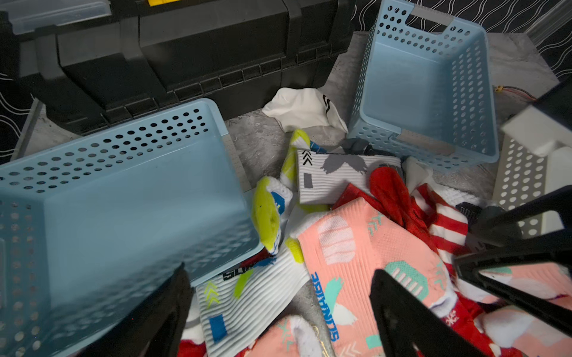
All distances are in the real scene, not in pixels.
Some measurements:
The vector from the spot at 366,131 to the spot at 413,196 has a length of 11.9 cm.
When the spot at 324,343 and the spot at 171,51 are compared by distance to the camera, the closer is the spot at 171,51.
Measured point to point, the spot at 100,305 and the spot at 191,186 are 17.8 cm apart.
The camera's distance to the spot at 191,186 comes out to 32.2 cm.
